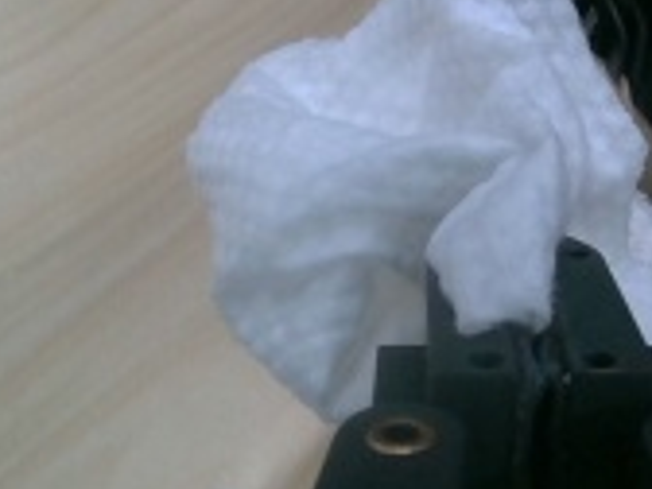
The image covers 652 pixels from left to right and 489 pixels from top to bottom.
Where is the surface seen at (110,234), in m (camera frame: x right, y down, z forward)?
(-0.054, -0.002, 0.225)

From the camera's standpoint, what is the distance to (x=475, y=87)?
0.097 m

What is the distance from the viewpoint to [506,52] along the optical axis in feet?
0.319

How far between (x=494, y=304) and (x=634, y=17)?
124 millimetres

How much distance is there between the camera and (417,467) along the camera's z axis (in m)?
0.065

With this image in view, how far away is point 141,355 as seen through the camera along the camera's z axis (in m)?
0.204

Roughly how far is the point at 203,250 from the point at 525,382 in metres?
0.153

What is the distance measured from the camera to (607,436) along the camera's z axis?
0.241 ft

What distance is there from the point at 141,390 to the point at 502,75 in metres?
0.131

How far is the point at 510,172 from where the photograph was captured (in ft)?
0.299

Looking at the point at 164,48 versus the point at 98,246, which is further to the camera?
the point at 164,48

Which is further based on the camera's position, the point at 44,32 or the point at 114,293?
the point at 44,32

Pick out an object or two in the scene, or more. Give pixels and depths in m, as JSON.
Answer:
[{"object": "crumpled white wipe", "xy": [421, 192], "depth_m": 0.094}]

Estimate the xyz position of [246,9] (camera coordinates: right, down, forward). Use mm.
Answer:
(-26, -78, 287)

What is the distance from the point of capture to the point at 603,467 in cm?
7.4

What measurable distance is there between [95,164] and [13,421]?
0.076 m

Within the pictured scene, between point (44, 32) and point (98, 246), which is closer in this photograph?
point (98, 246)

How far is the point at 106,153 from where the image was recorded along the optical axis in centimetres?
24.1
